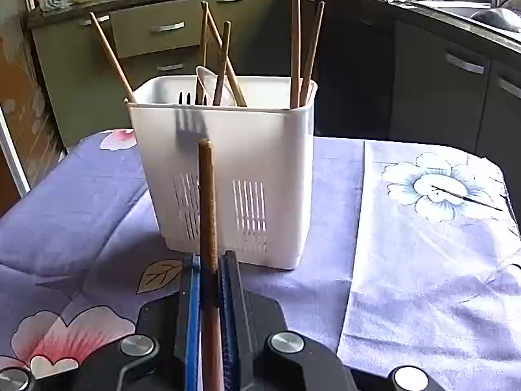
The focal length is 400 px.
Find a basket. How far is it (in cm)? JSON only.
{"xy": [262, 140], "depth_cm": 27.8}
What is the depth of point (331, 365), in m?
0.072
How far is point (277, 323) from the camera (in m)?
0.093
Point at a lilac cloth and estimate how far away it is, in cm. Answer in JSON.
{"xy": [413, 269], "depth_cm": 32.0}
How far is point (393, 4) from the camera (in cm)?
100.6
